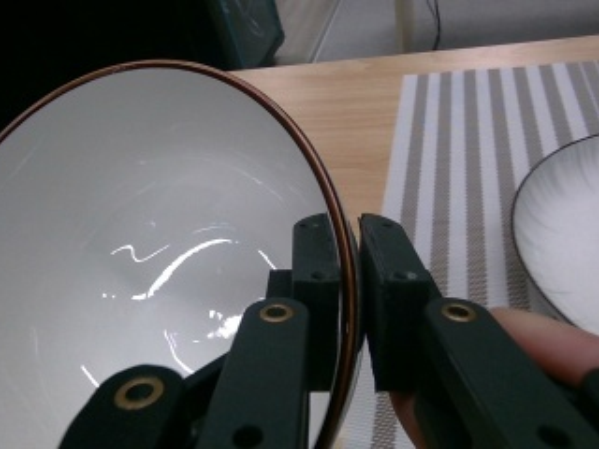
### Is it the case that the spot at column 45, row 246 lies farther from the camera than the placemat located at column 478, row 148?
Nope.

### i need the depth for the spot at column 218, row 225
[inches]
6.5 inches.

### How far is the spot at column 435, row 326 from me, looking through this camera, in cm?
6.6 centimetres.

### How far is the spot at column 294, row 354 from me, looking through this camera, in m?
0.061 metres.

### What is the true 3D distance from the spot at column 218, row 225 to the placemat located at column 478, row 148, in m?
0.250 metres.

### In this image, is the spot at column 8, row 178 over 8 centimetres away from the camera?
Yep.

